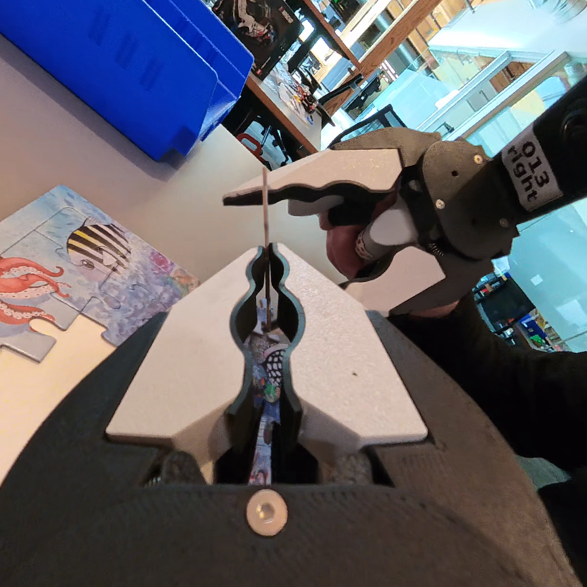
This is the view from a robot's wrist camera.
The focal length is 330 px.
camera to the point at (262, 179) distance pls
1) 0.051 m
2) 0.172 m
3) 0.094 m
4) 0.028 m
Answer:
2) 0.172 m
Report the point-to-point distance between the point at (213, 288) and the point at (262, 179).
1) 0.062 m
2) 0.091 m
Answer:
2) 0.091 m
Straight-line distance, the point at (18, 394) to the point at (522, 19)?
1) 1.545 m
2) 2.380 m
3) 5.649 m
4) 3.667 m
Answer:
3) 5.649 m
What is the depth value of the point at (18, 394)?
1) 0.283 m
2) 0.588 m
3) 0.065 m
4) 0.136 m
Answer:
4) 0.136 m
